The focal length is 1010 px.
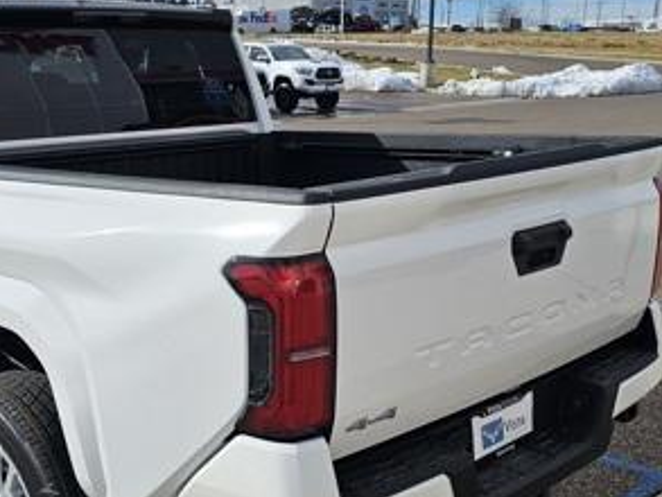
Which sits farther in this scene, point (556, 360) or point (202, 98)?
point (202, 98)

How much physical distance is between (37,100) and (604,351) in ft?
7.36

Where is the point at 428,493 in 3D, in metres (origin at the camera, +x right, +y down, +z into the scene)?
(0.23, 0.59, 2.42)

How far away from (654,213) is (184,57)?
206 centimetres

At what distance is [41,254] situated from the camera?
2.61 meters

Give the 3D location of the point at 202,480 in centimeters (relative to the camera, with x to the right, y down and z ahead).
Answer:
(-30, 54, 229)

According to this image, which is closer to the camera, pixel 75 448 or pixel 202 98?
pixel 75 448

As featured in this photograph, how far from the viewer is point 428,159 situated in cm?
404

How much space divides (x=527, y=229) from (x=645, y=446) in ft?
7.32

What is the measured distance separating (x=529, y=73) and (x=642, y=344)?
40913 millimetres

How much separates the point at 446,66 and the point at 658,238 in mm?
42535

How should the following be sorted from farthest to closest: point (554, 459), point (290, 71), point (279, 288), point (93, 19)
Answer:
1. point (290, 71)
2. point (93, 19)
3. point (554, 459)
4. point (279, 288)

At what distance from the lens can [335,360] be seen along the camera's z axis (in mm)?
2221

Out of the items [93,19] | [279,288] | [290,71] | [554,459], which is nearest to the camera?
[279,288]

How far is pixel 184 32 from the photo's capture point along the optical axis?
4348mm

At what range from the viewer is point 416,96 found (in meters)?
32.9

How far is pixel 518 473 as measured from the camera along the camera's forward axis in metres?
2.78

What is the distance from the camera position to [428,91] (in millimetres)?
34342

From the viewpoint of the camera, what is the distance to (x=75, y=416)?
2499 mm

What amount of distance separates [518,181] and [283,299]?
0.83 m

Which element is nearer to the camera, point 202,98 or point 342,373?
point 342,373

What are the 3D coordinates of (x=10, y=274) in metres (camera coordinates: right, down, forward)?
(-0.89, 0.07, 2.74)

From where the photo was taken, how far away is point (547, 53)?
6323 centimetres
